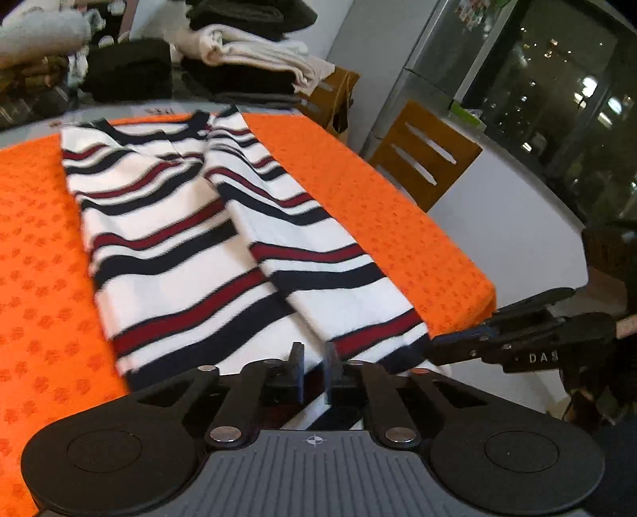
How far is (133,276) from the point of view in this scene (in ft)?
0.546

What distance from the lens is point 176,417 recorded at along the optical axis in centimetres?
6.3

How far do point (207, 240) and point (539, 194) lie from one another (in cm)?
169.5

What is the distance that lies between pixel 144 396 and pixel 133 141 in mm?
369

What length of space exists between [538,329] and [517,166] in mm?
1590

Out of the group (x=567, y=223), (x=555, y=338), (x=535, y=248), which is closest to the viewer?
(x=555, y=338)

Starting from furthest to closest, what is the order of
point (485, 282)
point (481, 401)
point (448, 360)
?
point (485, 282) → point (448, 360) → point (481, 401)

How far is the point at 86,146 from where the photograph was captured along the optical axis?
0.747 feet

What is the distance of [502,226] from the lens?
1438 mm

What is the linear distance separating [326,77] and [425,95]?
514 millimetres

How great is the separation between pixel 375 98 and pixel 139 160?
1271 mm

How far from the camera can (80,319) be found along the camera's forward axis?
0.157m

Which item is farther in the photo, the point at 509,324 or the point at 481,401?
the point at 509,324

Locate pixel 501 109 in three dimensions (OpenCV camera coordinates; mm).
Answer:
(1097, -983, 1283)

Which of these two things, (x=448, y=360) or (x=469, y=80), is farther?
(x=469, y=80)

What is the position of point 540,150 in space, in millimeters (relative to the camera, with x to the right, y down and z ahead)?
(1253, -706, 1183)

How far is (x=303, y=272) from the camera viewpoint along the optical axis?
0.214 meters

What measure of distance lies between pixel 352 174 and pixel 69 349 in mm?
465

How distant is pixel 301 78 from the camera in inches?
23.28

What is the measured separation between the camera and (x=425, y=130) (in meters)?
1.011

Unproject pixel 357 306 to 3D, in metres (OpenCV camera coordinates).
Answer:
(0.031, 0.021, 0.215)

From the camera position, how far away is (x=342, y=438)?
0.200 feet

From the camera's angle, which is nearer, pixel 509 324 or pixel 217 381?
pixel 217 381
